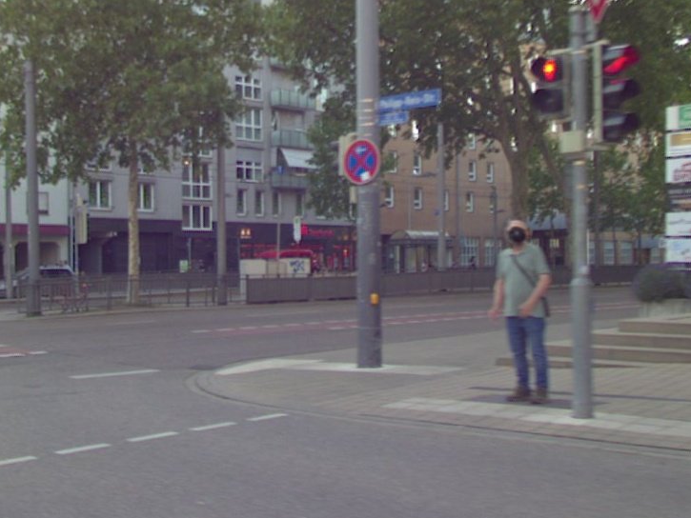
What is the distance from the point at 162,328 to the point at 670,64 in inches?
1174

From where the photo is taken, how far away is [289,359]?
16059 mm

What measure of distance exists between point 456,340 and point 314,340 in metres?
2.86

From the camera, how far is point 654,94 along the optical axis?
4246 centimetres

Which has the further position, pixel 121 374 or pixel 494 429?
pixel 121 374

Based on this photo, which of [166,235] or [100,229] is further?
[166,235]

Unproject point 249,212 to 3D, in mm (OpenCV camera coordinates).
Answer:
(-6808, -3124, 65649)

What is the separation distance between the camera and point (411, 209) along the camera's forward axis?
263ft

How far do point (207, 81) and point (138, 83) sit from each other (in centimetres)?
184

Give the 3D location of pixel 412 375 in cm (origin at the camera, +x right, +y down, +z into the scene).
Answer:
(81, 146, 1239)

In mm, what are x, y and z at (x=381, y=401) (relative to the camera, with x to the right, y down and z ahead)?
(360, 1470, 10172)

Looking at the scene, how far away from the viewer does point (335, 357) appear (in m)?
16.0

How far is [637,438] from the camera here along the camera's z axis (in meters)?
7.72

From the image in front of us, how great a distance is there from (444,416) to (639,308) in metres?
11.1

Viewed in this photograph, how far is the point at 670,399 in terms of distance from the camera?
31.5 ft

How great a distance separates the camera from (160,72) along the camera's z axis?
26936mm

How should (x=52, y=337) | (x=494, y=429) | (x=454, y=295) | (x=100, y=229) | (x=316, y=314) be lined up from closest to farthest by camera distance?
1. (x=494, y=429)
2. (x=52, y=337)
3. (x=316, y=314)
4. (x=454, y=295)
5. (x=100, y=229)

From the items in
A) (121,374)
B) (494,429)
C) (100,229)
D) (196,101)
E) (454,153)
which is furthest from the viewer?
(100,229)

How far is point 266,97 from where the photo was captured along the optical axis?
220 feet

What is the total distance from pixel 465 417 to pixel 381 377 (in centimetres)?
367

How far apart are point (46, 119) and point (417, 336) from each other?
1333 cm

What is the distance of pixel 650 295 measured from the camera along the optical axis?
60.5ft

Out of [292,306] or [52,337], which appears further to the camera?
[292,306]
